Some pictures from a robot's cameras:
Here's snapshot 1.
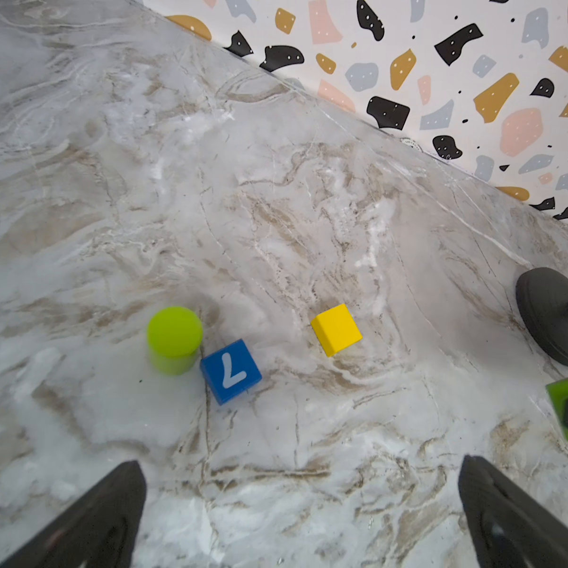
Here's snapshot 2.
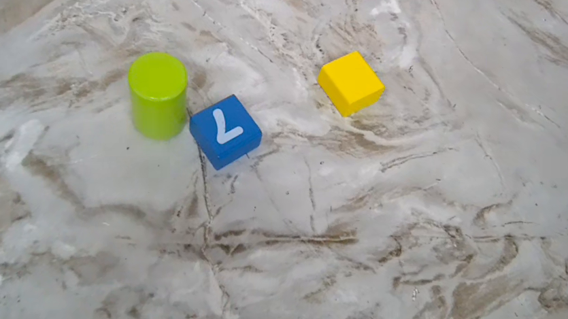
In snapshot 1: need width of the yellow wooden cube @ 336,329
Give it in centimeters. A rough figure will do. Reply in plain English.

The yellow wooden cube @ 336,329 measures 3 centimetres across.

